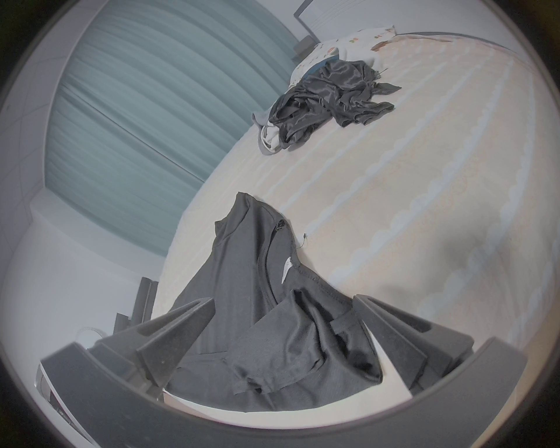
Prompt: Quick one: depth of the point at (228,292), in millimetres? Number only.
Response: 266

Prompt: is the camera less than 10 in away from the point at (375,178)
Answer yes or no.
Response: Yes.

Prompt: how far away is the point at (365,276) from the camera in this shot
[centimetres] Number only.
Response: 13.2

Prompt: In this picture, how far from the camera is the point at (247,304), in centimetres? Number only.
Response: 22.1

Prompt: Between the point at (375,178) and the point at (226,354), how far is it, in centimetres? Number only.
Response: 34.9

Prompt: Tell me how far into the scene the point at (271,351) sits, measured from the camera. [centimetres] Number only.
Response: 15.3

